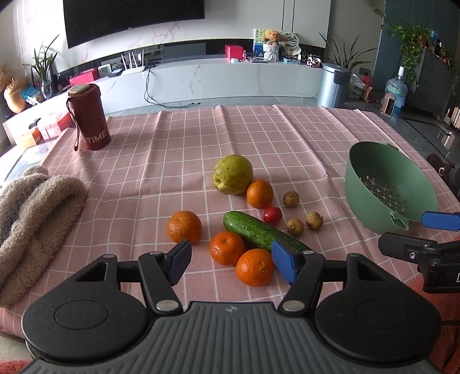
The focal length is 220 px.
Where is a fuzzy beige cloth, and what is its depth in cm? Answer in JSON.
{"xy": [61, 195], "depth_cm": 27.3}
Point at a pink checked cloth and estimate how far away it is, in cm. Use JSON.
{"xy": [154, 170], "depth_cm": 39.2}
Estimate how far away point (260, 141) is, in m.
0.47
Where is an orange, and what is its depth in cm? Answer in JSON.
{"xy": [254, 266], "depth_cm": 22.4}
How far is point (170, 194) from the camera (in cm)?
34.9
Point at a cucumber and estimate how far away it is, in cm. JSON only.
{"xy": [254, 231], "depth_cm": 26.4}
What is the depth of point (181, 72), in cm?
145.8
